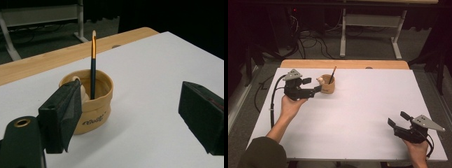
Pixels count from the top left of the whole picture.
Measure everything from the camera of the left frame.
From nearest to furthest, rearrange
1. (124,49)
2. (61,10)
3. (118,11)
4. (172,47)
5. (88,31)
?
(124,49), (172,47), (61,10), (88,31), (118,11)

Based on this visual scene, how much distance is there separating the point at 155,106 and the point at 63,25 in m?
2.128

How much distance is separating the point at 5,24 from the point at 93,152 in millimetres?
1555

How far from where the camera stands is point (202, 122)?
78mm

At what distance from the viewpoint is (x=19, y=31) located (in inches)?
72.61

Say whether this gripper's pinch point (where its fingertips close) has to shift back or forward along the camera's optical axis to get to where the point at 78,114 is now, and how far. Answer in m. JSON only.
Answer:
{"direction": "back", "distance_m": 0.019}

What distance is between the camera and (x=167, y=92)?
347mm

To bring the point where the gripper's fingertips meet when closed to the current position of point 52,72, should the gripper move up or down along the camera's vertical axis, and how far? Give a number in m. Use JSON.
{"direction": "up", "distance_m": 0.034}

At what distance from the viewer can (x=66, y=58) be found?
427mm

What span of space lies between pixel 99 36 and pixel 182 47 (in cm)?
162.0

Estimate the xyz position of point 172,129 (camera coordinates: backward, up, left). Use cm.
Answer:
(-27.4, -8.4, -10.9)

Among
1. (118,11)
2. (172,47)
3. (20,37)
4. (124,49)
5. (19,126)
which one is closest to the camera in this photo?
(19,126)

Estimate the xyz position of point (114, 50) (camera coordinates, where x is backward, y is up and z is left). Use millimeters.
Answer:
(-451, 101, -7)

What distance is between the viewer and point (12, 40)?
169.0cm

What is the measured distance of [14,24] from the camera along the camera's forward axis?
142.1 cm

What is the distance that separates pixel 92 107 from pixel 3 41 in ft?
6.315

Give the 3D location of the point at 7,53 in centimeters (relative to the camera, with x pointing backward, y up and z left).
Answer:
(-152.9, 30.4, 104.4)

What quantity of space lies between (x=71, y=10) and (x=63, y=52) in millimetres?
1381

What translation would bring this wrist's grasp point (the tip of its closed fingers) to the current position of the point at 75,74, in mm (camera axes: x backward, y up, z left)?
(-126, 22, 70)

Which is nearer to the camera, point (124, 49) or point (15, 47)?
point (124, 49)

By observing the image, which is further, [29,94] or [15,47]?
[15,47]

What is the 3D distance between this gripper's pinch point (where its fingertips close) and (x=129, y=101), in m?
0.202

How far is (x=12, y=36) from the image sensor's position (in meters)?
1.736

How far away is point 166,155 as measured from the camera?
0.782 feet

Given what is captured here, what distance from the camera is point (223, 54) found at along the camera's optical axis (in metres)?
0.754

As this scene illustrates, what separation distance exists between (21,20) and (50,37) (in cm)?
42.7

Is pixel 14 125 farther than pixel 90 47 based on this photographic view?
No
